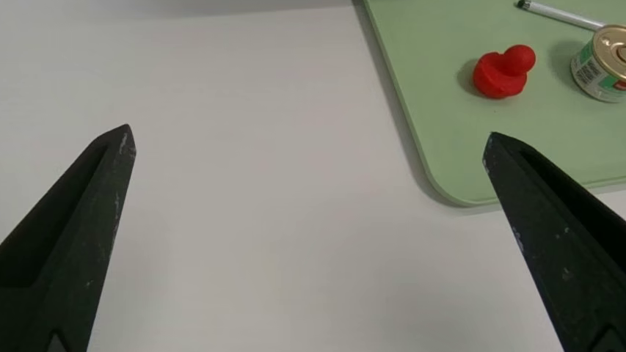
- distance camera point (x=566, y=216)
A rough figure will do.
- 0.10 m
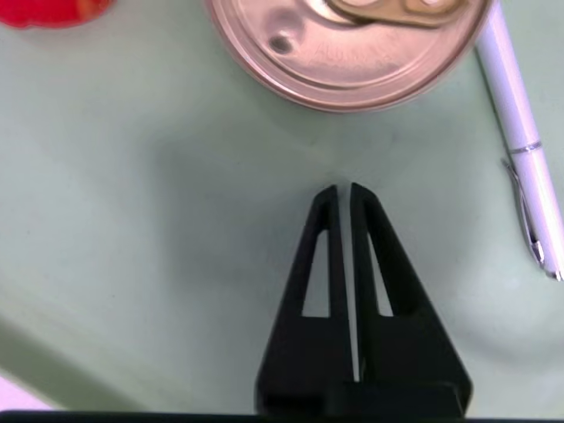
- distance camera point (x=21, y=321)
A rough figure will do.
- 0.14 m
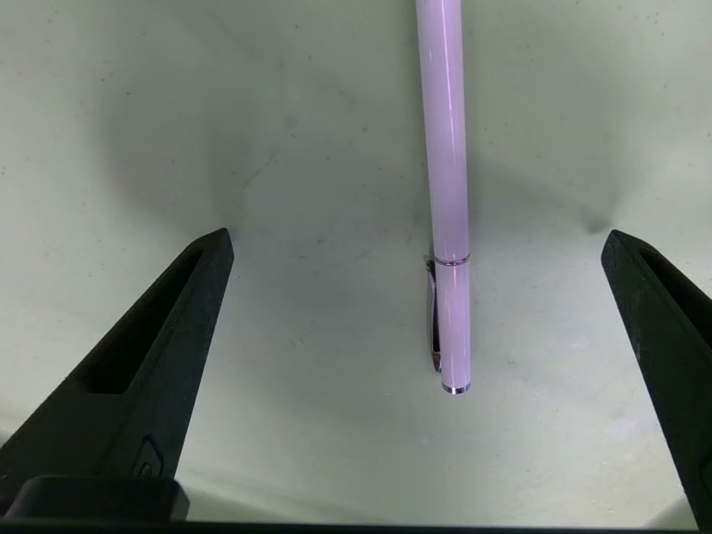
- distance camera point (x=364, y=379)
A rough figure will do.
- 0.16 m
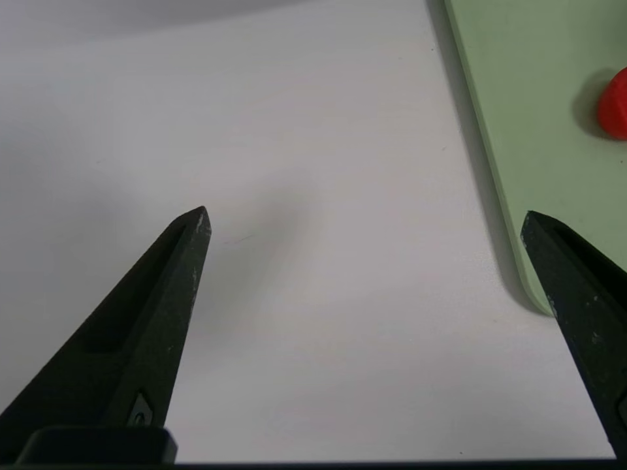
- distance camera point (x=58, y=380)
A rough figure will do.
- 0.07 m
